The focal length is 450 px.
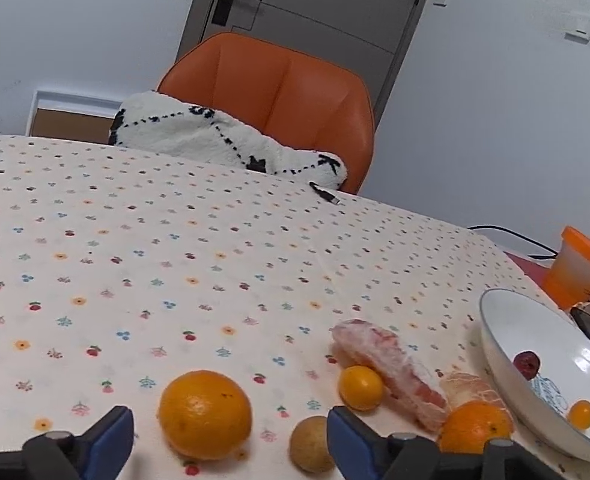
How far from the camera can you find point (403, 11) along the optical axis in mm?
1681

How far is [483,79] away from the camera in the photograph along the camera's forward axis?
1.358 metres

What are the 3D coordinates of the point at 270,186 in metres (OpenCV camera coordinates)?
(-0.027, -0.062, 0.512)

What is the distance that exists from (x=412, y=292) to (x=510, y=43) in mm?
1266

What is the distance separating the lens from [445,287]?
0.443 meters

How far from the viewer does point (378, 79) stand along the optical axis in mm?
1806

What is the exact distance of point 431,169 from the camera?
155.9 centimetres

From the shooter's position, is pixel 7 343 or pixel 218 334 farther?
pixel 218 334

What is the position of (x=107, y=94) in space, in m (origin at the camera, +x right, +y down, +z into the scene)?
(-0.671, -0.565, 1.503)

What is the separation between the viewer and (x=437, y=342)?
33.6 cm

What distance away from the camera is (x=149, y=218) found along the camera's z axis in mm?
345

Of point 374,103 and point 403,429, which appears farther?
point 374,103

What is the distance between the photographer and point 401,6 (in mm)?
1668

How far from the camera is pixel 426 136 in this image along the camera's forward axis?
5.268ft

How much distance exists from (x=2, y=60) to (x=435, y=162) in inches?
63.22

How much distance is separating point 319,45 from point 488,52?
2.143 feet

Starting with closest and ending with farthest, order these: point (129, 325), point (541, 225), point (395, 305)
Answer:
1. point (129, 325)
2. point (395, 305)
3. point (541, 225)

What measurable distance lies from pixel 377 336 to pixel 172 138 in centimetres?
68.1

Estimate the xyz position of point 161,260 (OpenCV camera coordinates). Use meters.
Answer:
(-0.091, 0.013, 0.297)

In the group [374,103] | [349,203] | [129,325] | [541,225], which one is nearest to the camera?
[129,325]

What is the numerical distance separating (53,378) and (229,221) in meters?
0.235

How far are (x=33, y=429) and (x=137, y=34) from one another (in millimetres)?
1599

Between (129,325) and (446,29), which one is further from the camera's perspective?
(446,29)
